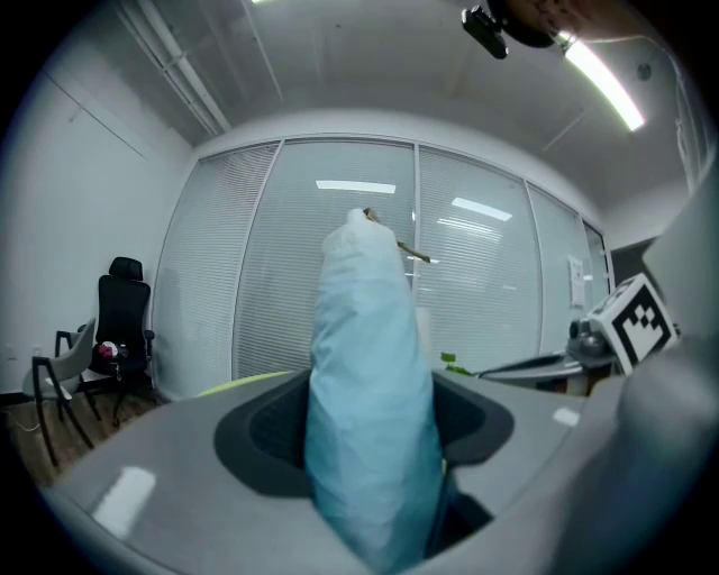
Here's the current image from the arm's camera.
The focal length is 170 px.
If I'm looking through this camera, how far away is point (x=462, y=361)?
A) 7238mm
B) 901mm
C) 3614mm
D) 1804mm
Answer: B)
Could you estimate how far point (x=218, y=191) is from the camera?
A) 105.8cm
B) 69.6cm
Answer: A)
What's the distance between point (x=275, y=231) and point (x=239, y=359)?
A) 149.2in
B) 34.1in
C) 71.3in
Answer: B)
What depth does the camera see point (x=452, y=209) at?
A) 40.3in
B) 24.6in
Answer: A)
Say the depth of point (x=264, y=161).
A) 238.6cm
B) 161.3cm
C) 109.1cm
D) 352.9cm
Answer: C)
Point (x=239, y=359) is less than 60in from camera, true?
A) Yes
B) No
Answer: A)
